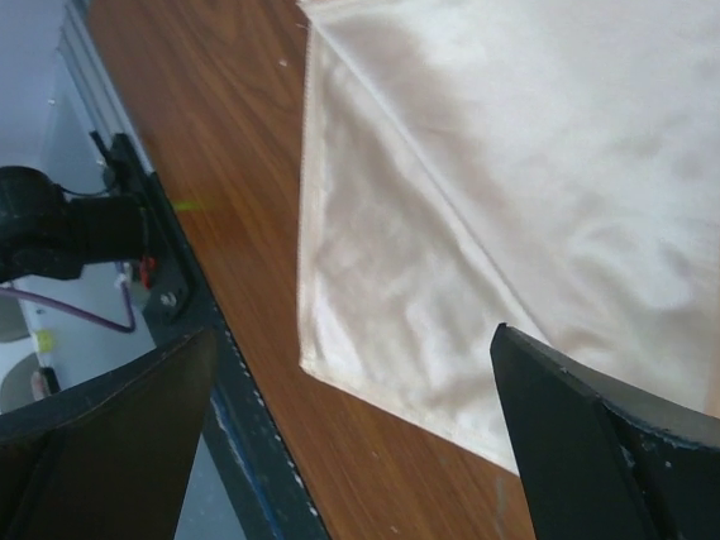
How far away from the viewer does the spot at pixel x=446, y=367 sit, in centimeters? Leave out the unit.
26.8
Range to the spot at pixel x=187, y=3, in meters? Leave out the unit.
0.401
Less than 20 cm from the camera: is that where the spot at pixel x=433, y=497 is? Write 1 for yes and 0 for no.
0
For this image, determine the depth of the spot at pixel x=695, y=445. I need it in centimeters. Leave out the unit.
6.5
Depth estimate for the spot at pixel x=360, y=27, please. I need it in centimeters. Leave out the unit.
27.9
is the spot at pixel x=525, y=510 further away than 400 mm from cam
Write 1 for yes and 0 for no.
0
